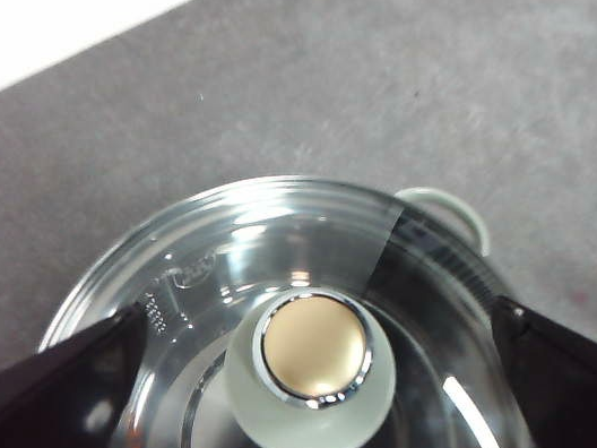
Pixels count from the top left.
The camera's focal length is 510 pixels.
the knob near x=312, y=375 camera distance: 0.193 m
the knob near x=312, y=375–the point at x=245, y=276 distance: 0.123 m
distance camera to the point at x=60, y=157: 0.483 m
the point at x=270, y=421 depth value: 0.204 m
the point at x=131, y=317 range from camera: 0.122 m
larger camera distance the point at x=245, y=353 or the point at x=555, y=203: The point at x=555, y=203
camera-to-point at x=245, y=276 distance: 0.308 m
